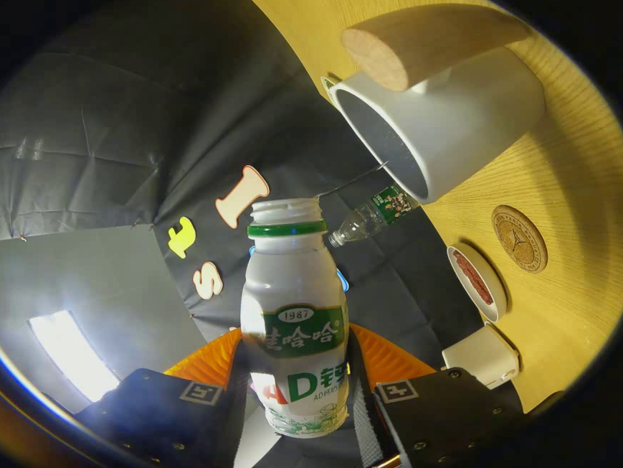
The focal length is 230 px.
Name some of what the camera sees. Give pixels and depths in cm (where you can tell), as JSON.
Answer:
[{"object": "white plastic bottle", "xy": [294, 311], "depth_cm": 9.6}, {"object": "clear plastic bottle", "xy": [372, 217]}, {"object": "white cup", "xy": [447, 128]}, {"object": "round cork coaster", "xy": [520, 239]}, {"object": "wooden handle", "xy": [418, 41]}, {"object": "small white dish", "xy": [477, 280]}]

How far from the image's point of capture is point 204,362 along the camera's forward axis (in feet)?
0.28

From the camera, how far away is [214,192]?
1.05 m

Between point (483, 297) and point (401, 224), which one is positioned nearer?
point (483, 297)

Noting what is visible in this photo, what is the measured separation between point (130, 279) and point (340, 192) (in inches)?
56.17

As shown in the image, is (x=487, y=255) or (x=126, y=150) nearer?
(x=487, y=255)

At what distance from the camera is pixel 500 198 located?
160 millimetres

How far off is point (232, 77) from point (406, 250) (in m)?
1.03

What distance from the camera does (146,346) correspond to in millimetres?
997

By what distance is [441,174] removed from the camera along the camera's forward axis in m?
0.08

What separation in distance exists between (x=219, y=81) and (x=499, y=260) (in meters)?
1.13

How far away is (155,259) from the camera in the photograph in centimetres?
135.4

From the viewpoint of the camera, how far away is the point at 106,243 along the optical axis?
46.47 inches

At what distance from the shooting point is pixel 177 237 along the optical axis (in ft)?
3.97

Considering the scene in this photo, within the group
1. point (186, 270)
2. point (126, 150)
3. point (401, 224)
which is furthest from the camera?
point (186, 270)

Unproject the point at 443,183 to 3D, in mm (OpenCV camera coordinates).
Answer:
(52, -23, 80)

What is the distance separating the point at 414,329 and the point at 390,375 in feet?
2.42

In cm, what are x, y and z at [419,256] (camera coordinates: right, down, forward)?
(33.2, 7.9, 66.7)
